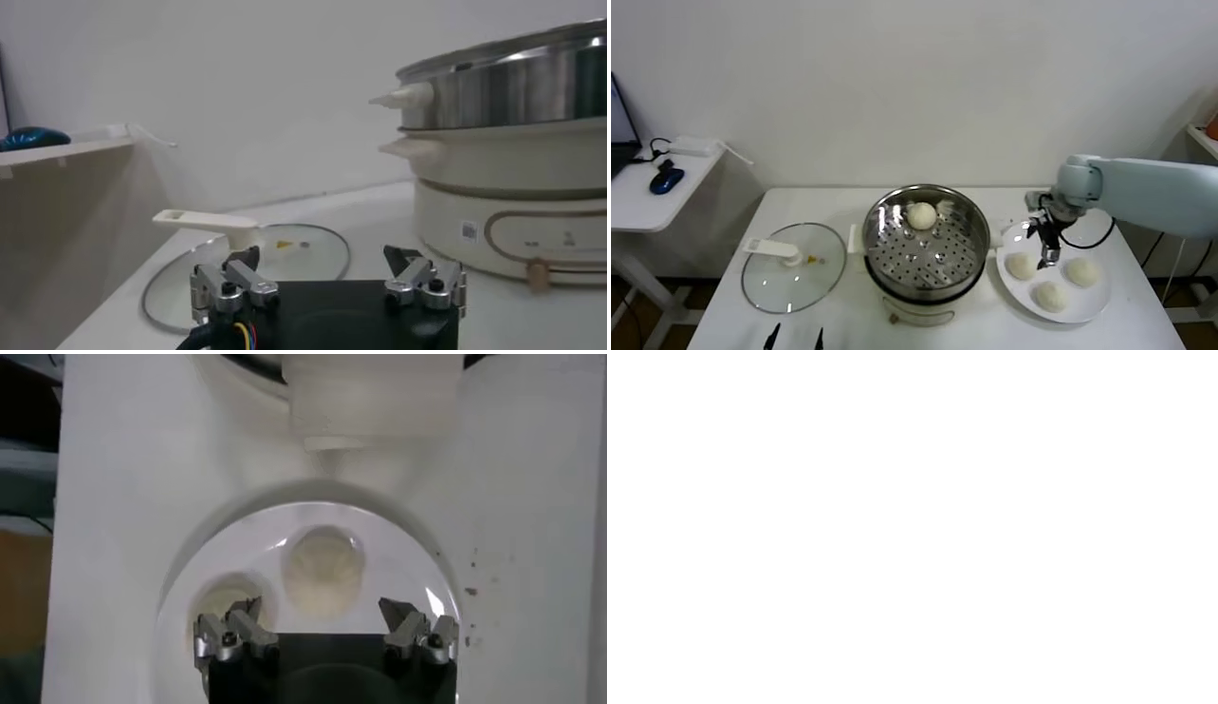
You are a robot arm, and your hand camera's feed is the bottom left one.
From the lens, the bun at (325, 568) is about 12.5 inches away.
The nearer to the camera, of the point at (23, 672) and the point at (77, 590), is the point at (77, 590).
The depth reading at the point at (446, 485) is 13.3 inches.
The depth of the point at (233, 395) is 12.4 inches.
